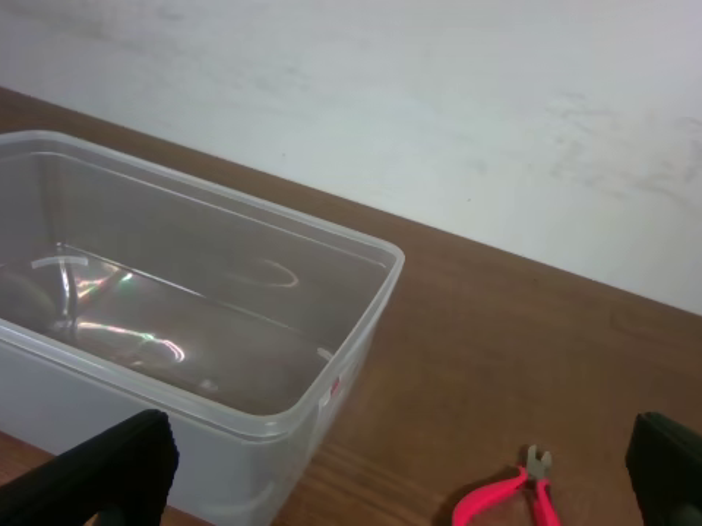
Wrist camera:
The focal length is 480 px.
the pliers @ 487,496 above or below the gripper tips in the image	below
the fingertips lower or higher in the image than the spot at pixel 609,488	higher
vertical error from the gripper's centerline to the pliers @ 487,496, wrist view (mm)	175 down
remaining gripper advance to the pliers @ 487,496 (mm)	128
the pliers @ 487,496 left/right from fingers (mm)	51 to the right
